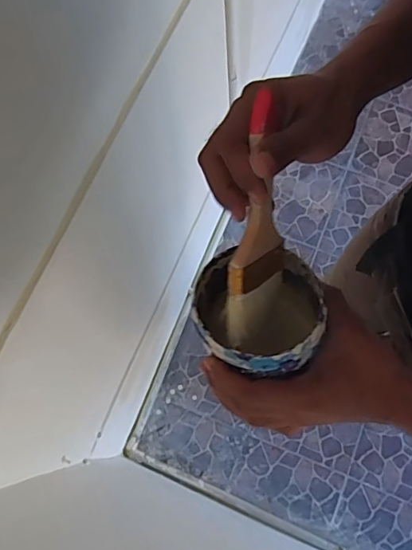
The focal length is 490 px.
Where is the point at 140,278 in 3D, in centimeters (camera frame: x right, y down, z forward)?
(-15.9, 0.8, 122.5)

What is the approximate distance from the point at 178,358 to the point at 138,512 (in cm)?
40.8

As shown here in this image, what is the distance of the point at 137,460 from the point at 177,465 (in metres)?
0.109

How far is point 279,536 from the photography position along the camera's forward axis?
51.44 inches

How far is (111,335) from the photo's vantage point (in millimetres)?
1189

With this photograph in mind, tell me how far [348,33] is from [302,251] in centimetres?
82.0

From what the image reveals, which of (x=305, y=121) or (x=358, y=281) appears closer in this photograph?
(x=305, y=121)

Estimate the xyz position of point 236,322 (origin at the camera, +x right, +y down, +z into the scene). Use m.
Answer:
(0.024, 0.036, 0.379)

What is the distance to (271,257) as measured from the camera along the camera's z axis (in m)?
0.392

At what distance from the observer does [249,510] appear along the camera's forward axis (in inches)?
52.58

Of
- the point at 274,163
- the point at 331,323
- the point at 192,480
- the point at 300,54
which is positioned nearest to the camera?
the point at 274,163

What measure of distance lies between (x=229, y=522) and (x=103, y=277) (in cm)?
73.3

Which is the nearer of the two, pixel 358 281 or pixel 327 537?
pixel 358 281

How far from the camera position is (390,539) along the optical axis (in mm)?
1307

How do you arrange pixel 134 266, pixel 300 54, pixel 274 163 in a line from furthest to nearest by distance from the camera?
pixel 300 54, pixel 134 266, pixel 274 163

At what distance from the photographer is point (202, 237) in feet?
4.997

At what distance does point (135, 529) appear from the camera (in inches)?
49.77

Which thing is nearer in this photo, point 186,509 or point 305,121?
point 305,121

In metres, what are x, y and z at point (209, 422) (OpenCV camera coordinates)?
(0.011, 0.417, 1.404)

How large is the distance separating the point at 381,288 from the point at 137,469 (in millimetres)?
937

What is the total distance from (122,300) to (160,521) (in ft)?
1.932

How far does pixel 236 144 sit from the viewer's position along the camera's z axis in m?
0.337

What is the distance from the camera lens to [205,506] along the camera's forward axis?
52.74 inches
